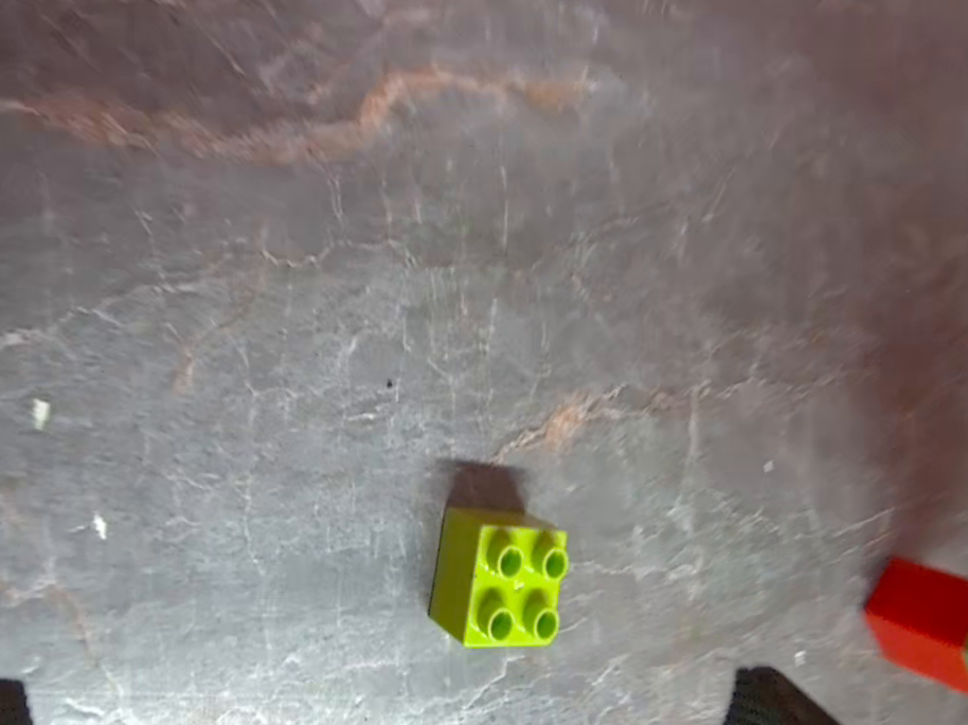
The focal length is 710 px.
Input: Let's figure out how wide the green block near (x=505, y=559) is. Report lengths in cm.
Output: Maybe 3.6 cm.
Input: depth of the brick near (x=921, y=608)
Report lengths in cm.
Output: About 30.1 cm.
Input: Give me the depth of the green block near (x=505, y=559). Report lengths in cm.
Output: It's about 20.0 cm away.
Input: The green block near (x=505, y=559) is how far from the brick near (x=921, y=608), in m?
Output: Looks like 0.225 m.
